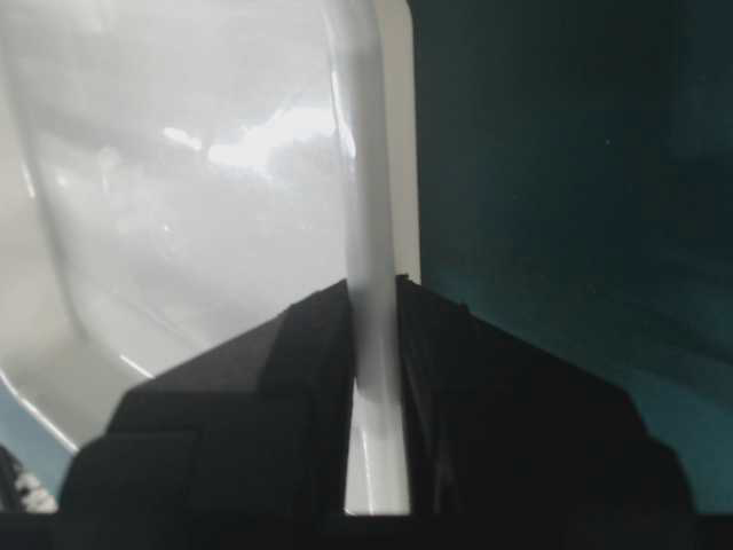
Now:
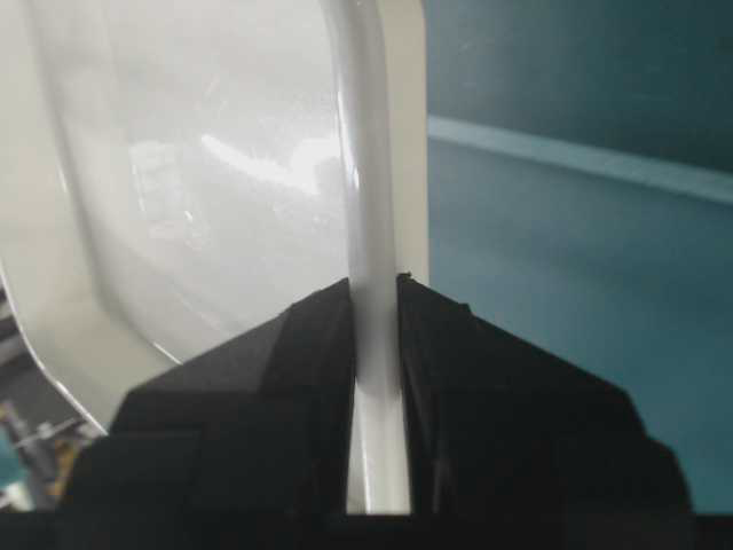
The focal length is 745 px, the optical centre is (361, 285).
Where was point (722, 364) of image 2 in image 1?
out of view
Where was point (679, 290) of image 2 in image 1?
out of view
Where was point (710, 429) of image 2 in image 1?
out of view
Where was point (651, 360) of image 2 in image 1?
out of view
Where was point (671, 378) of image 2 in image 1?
out of view
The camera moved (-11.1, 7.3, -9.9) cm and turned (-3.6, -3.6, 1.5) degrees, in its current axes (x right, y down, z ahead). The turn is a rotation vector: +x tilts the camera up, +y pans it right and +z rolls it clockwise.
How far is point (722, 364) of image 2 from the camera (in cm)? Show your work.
Same point in image 1: out of view, so can't triangulate
Estimated depth ≈ 33.9 cm
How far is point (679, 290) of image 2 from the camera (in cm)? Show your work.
Same point in image 1: out of view, so can't triangulate
Estimated depth ≈ 33.8 cm
